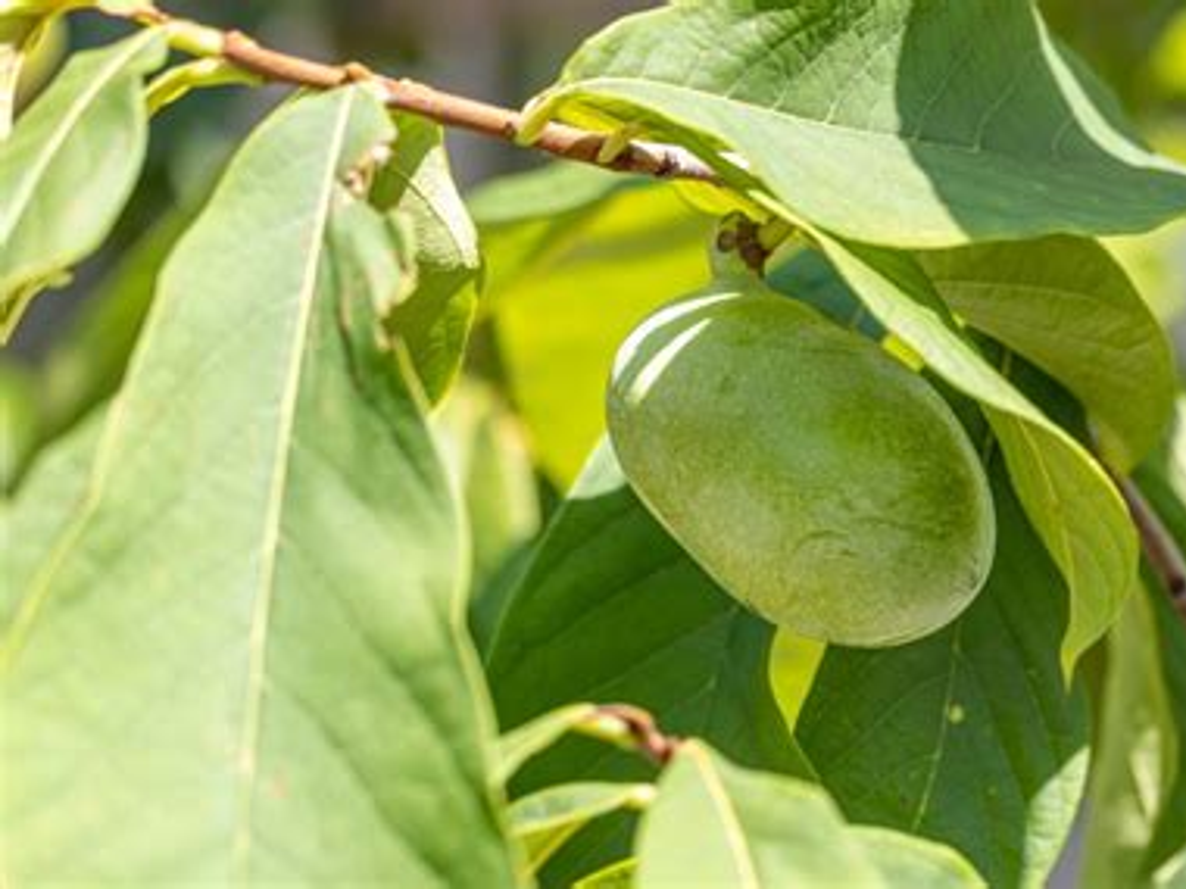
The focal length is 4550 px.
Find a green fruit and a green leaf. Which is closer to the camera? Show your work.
Green fruit: pixel (803, 469), depth: about 90.7 cm
Green leaf: pixel (1162, 690), depth: about 113.4 cm
Depths: 90.7 < 113.4
Closer: green fruit
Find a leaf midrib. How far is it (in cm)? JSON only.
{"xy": [276, 510], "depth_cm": 84.7}
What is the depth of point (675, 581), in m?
1.052
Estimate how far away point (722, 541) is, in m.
0.913
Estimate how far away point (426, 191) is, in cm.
93.0
